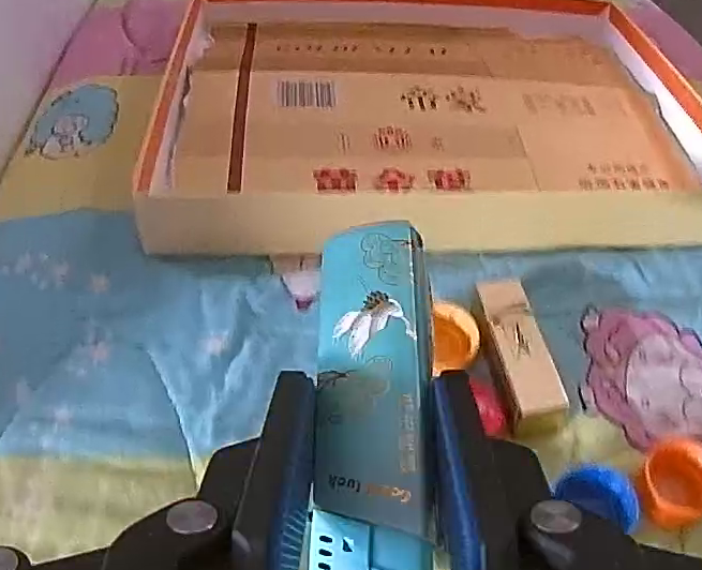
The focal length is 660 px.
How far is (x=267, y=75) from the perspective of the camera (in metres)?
0.360

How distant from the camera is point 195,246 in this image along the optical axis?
0.883 ft

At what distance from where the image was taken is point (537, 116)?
0.355 metres

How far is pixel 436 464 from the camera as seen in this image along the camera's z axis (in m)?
0.109

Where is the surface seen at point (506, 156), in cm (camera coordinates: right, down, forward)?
(8.1, -6.6, 33.0)

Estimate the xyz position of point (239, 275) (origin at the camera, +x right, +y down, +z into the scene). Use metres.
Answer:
(-0.045, -0.003, 0.266)

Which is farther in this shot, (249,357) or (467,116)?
(467,116)

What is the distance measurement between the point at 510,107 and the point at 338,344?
0.272 m

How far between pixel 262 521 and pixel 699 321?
0.244m

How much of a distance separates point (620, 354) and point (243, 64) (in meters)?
0.264

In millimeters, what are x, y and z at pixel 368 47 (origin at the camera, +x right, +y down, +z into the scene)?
(10, -153, 406)

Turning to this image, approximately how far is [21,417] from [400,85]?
0.870 feet

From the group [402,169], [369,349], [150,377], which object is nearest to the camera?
[369,349]

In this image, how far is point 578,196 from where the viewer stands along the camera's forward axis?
0.867 feet

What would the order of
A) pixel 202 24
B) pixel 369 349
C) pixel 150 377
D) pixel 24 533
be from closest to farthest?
1. pixel 369 349
2. pixel 24 533
3. pixel 150 377
4. pixel 202 24

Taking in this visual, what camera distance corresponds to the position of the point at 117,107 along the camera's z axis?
35.1 cm

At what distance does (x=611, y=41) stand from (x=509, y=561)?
0.443m

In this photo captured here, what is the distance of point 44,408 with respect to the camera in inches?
8.60

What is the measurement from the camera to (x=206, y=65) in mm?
366

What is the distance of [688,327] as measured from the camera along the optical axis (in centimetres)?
25.7

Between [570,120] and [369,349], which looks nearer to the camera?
[369,349]

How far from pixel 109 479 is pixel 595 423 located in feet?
0.558

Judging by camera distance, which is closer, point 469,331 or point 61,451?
point 61,451
